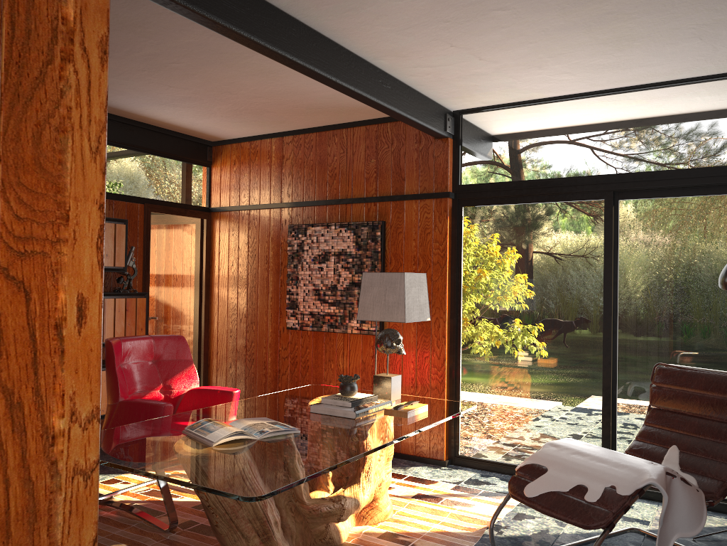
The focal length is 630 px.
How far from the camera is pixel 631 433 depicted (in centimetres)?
399

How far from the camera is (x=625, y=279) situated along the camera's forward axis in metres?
4.03

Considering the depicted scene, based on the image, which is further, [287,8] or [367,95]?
[367,95]

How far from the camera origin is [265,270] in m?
5.44

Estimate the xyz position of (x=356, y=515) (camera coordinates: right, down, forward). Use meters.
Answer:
(-0.04, 1.30, 3.36)

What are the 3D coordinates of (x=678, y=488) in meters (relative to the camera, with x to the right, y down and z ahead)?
(1.35, 0.92, 2.71)

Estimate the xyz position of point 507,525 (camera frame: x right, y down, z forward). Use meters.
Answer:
(0.79, 1.37, 3.43)

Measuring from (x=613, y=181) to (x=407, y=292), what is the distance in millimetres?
1613

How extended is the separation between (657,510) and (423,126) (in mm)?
2778

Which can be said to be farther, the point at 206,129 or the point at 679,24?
the point at 206,129

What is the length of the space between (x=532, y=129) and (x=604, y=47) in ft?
3.28

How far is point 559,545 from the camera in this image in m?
3.17

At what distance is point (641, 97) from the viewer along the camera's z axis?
13.0 feet

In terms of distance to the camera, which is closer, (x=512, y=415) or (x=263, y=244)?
(x=512, y=415)

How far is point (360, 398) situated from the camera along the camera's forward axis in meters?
3.28

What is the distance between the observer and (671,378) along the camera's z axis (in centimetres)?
342

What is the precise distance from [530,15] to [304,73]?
1.14 meters

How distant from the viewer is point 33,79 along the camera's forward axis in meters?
0.81

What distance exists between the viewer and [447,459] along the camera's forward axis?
4555 millimetres

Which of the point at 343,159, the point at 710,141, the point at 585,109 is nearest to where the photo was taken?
the point at 710,141

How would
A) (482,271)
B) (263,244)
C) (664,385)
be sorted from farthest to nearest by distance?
(263,244) → (482,271) → (664,385)

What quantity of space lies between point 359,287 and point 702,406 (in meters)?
2.48

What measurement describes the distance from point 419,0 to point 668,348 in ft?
8.47
